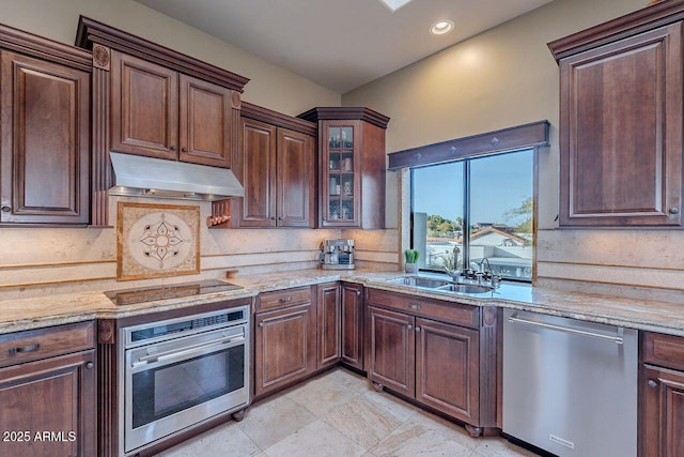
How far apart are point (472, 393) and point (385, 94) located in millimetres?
3112

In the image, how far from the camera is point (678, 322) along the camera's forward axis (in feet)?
5.22

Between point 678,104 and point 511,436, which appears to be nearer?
point 678,104

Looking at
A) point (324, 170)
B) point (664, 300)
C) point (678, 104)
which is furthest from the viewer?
point (324, 170)

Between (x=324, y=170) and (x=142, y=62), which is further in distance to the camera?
(x=324, y=170)

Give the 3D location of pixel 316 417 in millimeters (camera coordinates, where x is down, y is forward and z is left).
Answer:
(1437, 2408, 191)

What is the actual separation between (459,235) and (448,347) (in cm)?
128

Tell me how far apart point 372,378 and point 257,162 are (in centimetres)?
222

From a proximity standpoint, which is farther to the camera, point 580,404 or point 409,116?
point 409,116

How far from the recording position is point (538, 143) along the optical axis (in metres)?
2.49

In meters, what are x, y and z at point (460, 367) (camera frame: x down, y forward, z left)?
(1.00, 2.28, -0.85)

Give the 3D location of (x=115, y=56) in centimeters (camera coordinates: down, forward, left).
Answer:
(-112, 206, 147)

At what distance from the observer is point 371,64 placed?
3.44 metres

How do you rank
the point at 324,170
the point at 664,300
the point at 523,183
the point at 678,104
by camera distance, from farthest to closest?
the point at 324,170, the point at 523,183, the point at 664,300, the point at 678,104

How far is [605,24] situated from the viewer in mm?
1938

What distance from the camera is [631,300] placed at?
2.11 meters

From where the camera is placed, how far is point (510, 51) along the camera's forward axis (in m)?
2.73

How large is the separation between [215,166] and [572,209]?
2.59 m

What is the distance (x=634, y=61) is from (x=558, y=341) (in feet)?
5.66

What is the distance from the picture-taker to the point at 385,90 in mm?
3691

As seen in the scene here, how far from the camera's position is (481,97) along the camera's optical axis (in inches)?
114

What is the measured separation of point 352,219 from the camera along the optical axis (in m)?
3.40

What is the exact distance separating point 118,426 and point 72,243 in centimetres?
125
